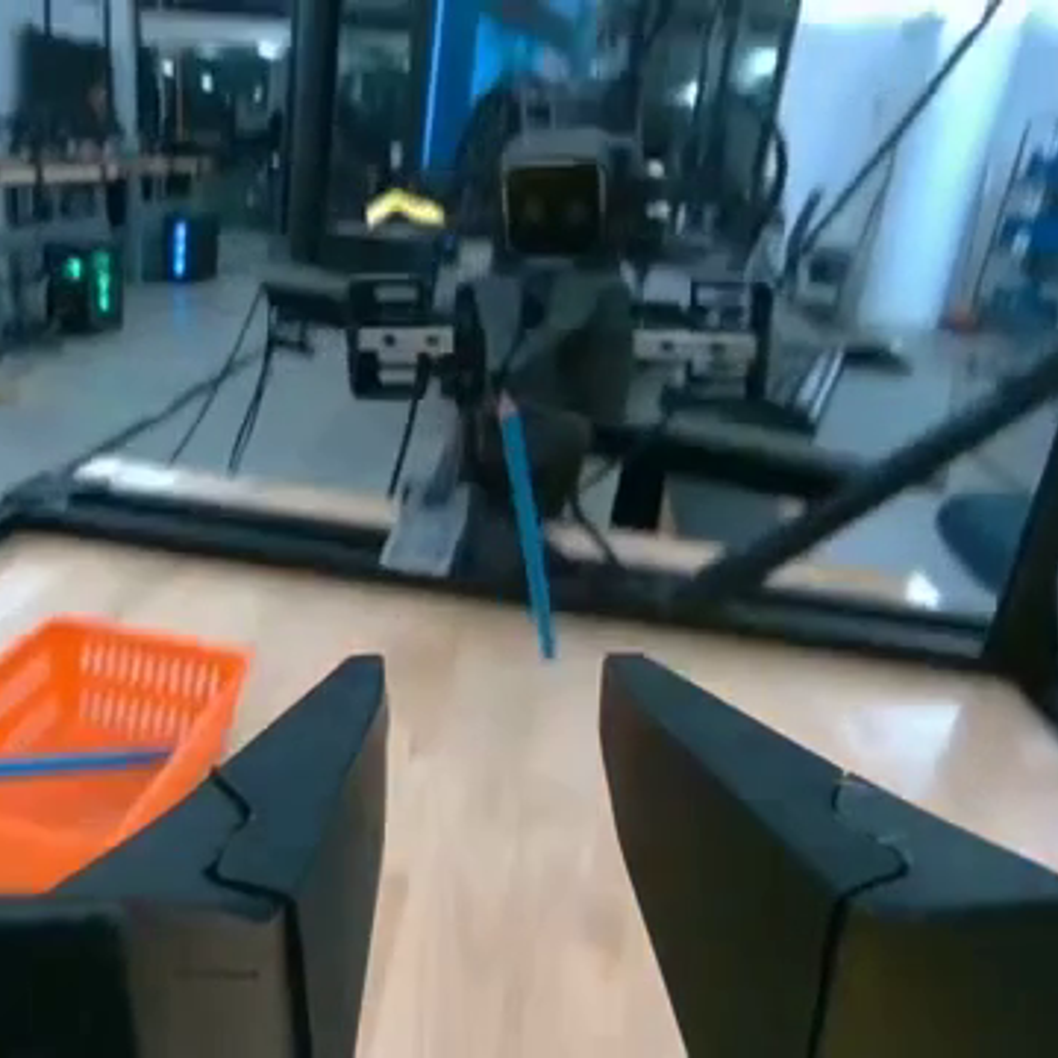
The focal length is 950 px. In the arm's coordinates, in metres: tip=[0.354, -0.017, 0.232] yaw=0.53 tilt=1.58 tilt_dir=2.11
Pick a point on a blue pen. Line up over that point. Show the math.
Blue pen: pixel (13, 768)
Going straight down, the gripper lands: below the image
Error right in the image ≈ -0.168 m
Error up in the image ≈ 0.256 m
Image right, in the arm's axes = (cos(yaw), sin(yaw)) = (cos(0.53), sin(0.53)) = (0.863, 0.506)
Image up, in the arm's axes = (-sin(yaw), cos(yaw)) = (-0.506, 0.863)
Move = error right * image right + error up * image up = -0.168 * (0.863, 0.506) + 0.256 * (-0.506, 0.863) = (-0.275, 0.136) m
Target = tip + move = (0.354, -0.017) + (-0.275, 0.136) = (0.079, 0.119) m
Distance to move = sqrt((-0.275)^2 + 0.136^2) = 0.307 m
Lined up before moving (within 0.02 m)? 0.307 >= 0.02, so no
